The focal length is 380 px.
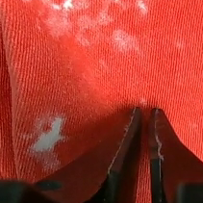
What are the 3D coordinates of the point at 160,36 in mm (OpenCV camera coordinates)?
(22, -24, 138)

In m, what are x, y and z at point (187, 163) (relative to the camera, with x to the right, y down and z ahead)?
(0.021, 0.015, 0.090)

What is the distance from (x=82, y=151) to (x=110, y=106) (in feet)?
0.12

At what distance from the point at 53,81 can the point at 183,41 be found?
5.2 centimetres

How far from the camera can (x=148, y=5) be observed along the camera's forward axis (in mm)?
137

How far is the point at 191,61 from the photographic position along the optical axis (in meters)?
0.14

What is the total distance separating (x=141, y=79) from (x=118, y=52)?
0.01 metres

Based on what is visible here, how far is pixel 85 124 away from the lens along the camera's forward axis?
0.13 meters

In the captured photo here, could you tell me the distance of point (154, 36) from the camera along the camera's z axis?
13.8 centimetres

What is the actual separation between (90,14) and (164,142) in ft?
0.17

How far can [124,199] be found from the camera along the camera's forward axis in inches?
4.27

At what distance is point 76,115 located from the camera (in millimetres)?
128

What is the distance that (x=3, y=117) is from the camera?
0.14 meters

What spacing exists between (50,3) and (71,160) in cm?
5.5

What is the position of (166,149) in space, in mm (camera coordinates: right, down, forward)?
(17, 13, 100)

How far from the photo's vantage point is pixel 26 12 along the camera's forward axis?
0.11m

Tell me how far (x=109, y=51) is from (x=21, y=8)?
0.04 m

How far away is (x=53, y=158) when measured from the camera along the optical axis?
0.13 metres
